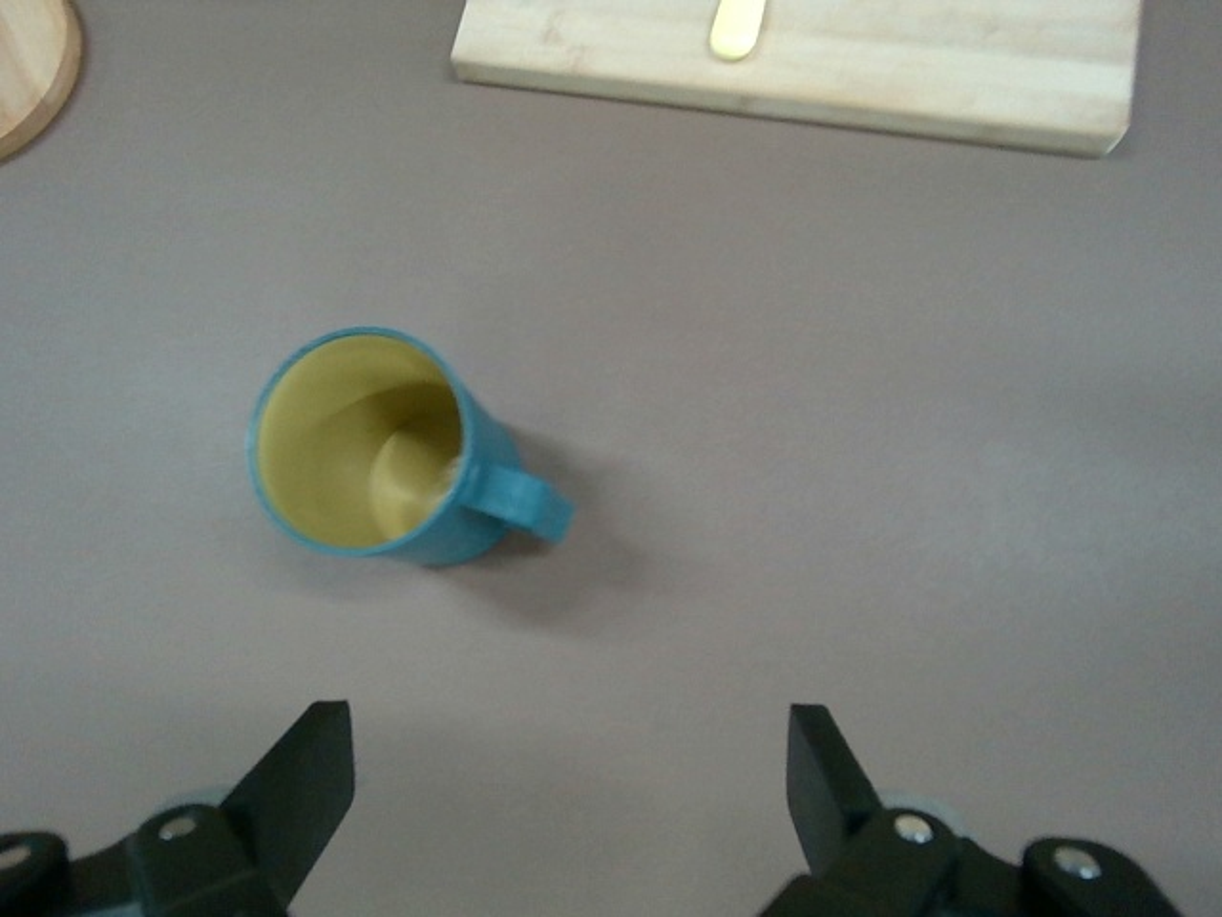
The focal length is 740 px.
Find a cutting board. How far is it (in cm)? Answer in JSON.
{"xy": [1033, 75], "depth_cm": 34.8}
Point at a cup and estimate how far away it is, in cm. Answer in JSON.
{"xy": [375, 457], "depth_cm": 35.0}
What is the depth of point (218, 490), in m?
0.366
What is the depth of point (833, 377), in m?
0.346
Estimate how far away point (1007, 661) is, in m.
0.313
